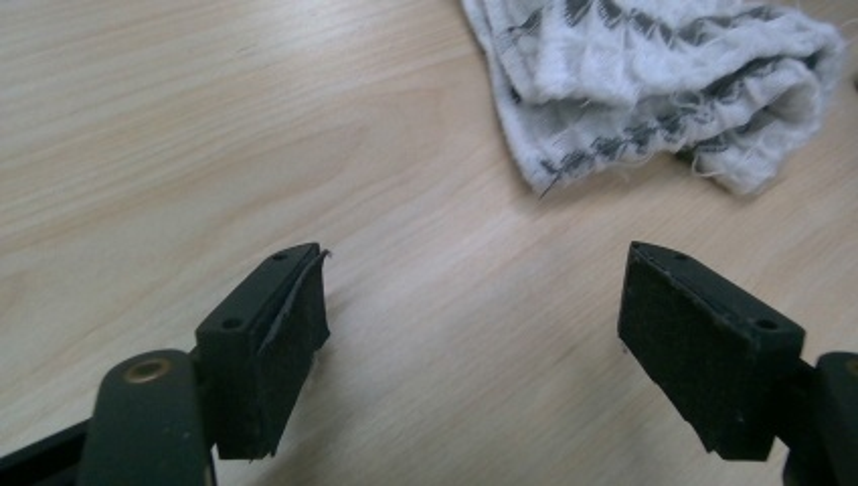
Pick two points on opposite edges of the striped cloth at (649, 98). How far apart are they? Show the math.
Physical size ≈ 10.0 cm
Edge pixels: (494, 98), (828, 98)
Size in pixels = 828 - 494 = 334 px
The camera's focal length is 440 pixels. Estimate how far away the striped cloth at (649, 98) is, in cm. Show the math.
Distance = focal length × physical size / size in pixels = 440 × 10.0 / 334 = 13.2 cm
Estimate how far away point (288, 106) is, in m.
0.140
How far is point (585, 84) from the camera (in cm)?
12.2
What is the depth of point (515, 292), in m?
0.120
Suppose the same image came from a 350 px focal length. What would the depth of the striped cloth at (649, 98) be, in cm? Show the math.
Distance = focal length × physical size / size in pixels = 350 × 10.0 / 334 = 10.5 cm
